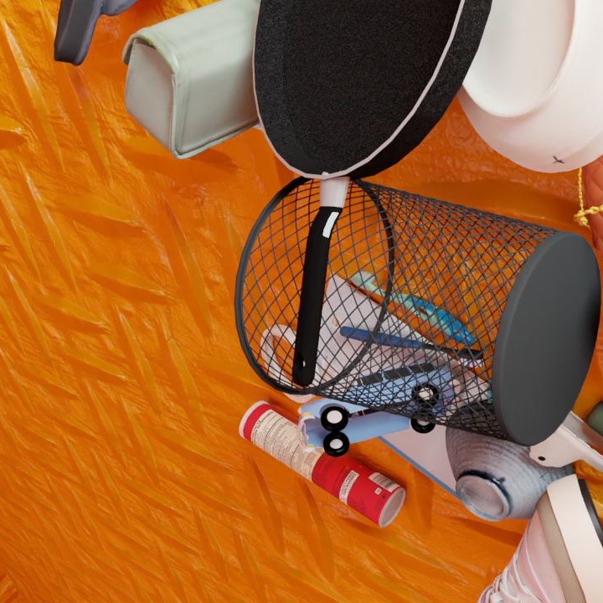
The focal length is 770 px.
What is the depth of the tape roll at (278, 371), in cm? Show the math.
Edge pixels: (275, 324), (301, 404)
True span across the line of sight ≈ 9.4 cm
Span in pixels = √((301 − 275)² + (404 − 324)²) = 84 px
Distance = focal length × true span / span in pixels = 770 × 9.4 / 84 = 86.2 cm
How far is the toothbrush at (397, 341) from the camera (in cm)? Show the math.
Edge pixels: (339, 329), (483, 361)
True span across the line of sight ≈ 13.8 cm
Span in pixels = √((483 − 339)² + (361 − 329)²) = 148 px
Distance = focal length × true span / span in pixels = 770 × 13.8 / 148 = 71.8 cm
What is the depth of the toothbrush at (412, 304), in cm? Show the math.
Edge pixels: (354, 273), (476, 341)
True span across the line of sight ≈ 12.8 cm
Span in pixels = √((476 − 354)² + (341 − 273)²) = 140 px
Distance = focal length × true span / span in pixels = 770 × 12.8 / 140 = 70.4 cm
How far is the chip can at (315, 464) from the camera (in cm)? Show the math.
Edge pixels: (245, 411), (399, 511)
True span across the line of sight ≈ 21.8 cm
Span in pixels = √((399 − 245)² + (511 − 411)²) = 184 px
Distance = focal length × true span / span in pixels = 770 × 21.8 / 184 = 91.2 cm
